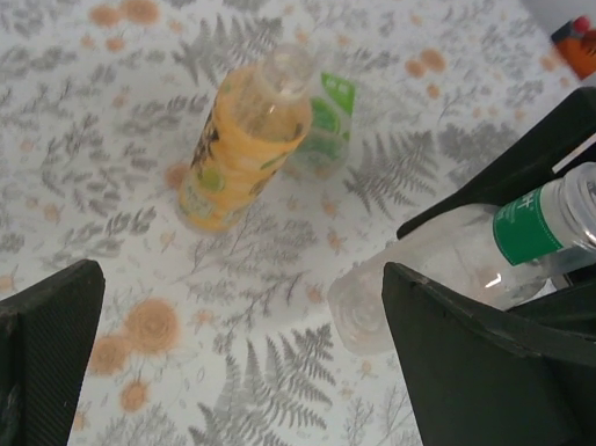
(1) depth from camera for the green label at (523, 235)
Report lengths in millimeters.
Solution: 209mm from the camera.
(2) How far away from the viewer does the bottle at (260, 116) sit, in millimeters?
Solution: Looks like 264mm.
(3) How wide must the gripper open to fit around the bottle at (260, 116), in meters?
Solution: My estimate is 0.058m.
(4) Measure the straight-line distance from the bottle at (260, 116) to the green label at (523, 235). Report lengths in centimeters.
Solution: Estimated: 14.7cm.
